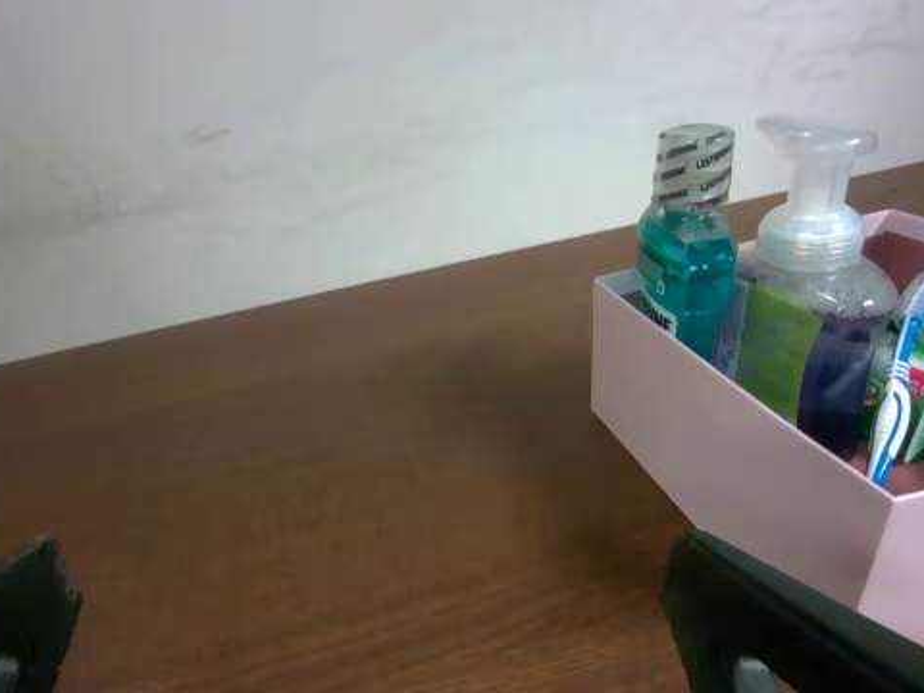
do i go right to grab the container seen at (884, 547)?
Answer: Yes.
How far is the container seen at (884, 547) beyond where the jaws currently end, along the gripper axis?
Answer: Approximately 7.9 cm.
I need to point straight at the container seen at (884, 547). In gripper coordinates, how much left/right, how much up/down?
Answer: Right by 16.4 cm, down by 7.2 cm.
